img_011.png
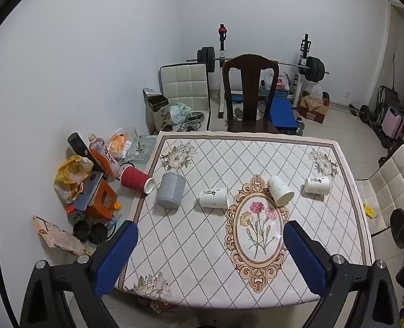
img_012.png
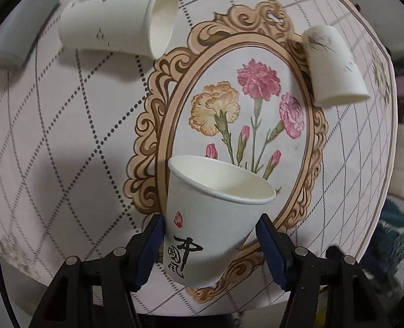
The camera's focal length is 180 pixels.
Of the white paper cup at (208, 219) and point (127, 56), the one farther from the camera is point (127, 56).
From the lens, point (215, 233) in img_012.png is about 9.0 cm away.
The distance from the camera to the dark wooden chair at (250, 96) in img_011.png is 123.1 cm.
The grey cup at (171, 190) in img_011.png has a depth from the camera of 55.2 cm.
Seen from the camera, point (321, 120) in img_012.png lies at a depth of 18.0 cm.
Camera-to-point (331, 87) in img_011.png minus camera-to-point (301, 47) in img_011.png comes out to 43.8 cm.
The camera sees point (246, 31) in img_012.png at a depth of 14.3 cm.
